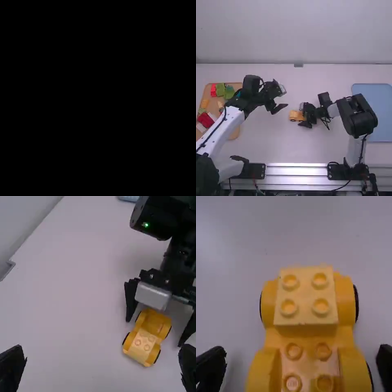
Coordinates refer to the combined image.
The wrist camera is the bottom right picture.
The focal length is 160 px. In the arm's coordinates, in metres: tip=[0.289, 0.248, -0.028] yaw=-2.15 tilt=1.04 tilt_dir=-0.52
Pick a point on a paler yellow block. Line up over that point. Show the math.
Paler yellow block: pixel (304, 296)
Going straight down, the gripper lands at: (302, 354)
Gap right in the image ≈ 0.004 m
Gap up in the image ≈ 0.024 m
Image right, in the arm's axes = (cos(yaw), sin(yaw)) = (cos(-2.15), sin(-2.15)) = (-0.547, -0.837)
Image up, in the arm's axes = (-sin(yaw), cos(yaw)) = (0.837, -0.547)
Move = gap right * image right + gap up * image up = 0.004 * (-0.547, -0.837) + 0.024 * (0.837, -0.547) = (0.018, -0.016) m
Target = tip + move = (0.289, 0.248) + (0.018, -0.016) = (0.307, 0.232) m
Distance to move = sqrt(0.018^2 + (-0.016)^2) = 0.024 m
Lined up before moving (within 0.02 m)? 0.024 >= 0.02, so no
